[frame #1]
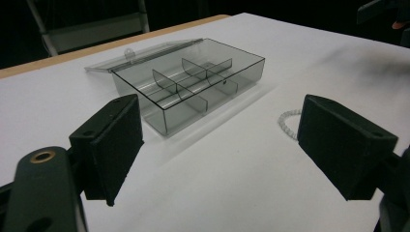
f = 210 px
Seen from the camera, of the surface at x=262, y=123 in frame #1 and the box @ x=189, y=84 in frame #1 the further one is the box @ x=189, y=84 in frame #1.
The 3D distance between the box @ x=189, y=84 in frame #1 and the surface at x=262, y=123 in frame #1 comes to 12.1 cm.
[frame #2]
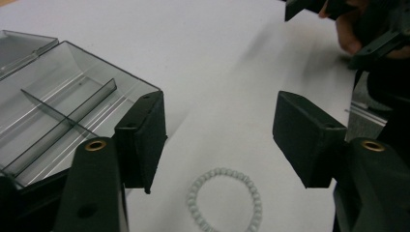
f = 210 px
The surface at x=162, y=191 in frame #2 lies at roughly 18.7 cm from the camera.
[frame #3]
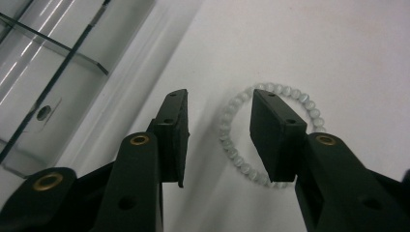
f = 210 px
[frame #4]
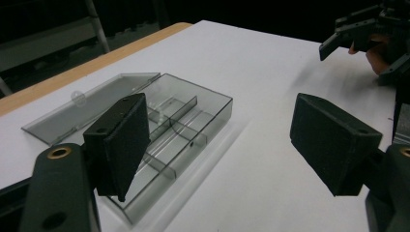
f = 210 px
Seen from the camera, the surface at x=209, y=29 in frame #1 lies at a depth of 56.8 cm.
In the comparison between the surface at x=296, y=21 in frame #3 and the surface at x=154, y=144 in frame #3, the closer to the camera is the surface at x=154, y=144 in frame #3.
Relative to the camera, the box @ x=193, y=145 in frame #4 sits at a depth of 23.7 cm.
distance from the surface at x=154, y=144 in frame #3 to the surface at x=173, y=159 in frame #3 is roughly 1.1 cm
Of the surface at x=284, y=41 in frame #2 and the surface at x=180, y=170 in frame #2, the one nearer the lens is the surface at x=180, y=170 in frame #2.
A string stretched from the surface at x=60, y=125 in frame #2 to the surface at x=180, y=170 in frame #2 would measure 12.1 cm.
